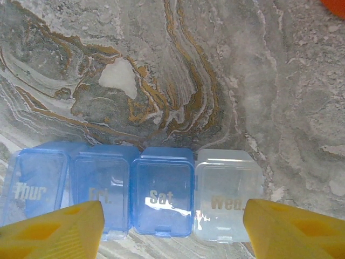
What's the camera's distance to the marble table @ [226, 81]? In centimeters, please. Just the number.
10.4

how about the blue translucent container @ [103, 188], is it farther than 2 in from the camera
Yes

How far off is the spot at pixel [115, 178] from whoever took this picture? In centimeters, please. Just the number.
9.6

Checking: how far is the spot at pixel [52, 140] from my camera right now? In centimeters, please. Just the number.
12.2

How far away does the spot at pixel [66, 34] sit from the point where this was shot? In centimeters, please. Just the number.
10.7

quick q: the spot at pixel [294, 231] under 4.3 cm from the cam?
No

